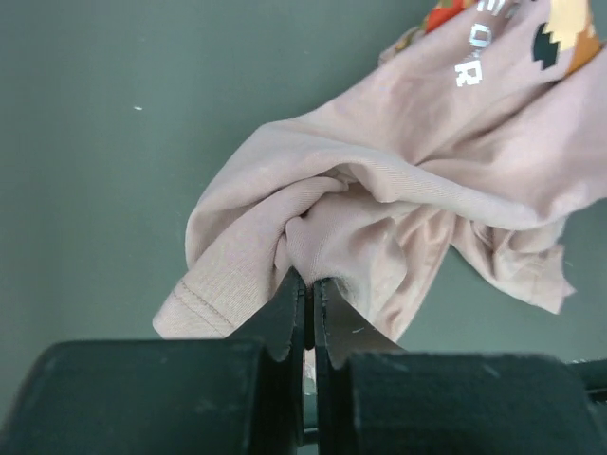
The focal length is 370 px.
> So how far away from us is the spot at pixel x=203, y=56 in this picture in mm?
272 millimetres
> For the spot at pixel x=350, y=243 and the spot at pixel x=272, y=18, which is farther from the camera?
the spot at pixel x=272, y=18
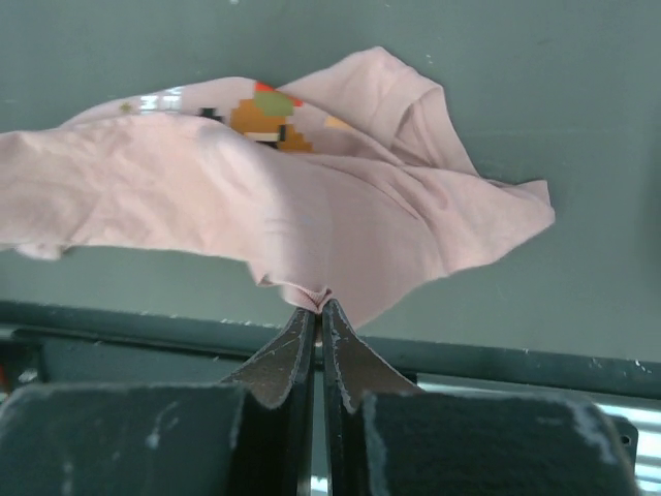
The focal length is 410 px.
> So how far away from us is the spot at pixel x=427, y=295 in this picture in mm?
357 millimetres
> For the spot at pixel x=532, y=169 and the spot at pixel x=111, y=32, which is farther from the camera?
the spot at pixel x=111, y=32
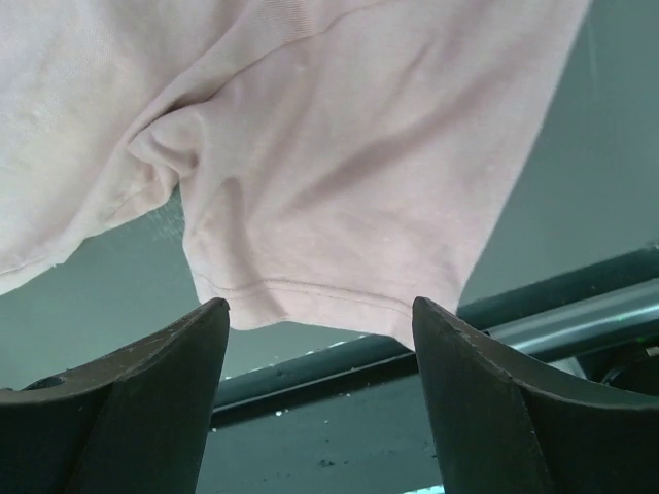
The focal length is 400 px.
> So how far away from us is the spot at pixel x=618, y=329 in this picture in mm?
229 millimetres
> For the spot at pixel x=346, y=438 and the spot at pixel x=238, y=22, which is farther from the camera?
the spot at pixel x=346, y=438
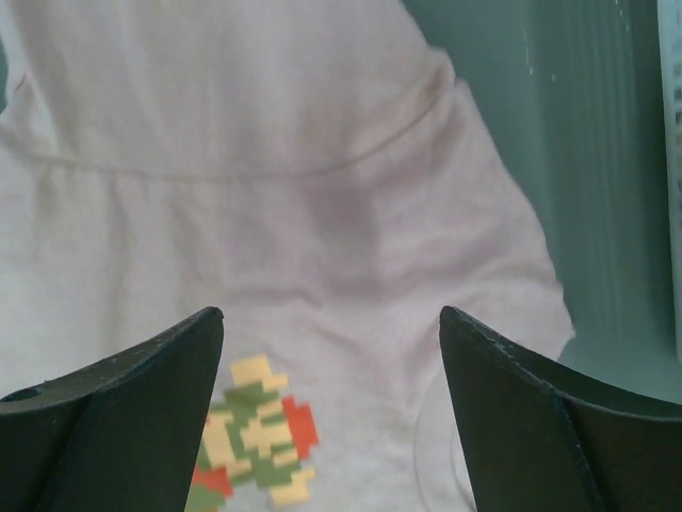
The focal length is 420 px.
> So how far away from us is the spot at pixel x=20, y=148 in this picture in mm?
204 millimetres
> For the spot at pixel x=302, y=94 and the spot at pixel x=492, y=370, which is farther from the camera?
the spot at pixel x=302, y=94
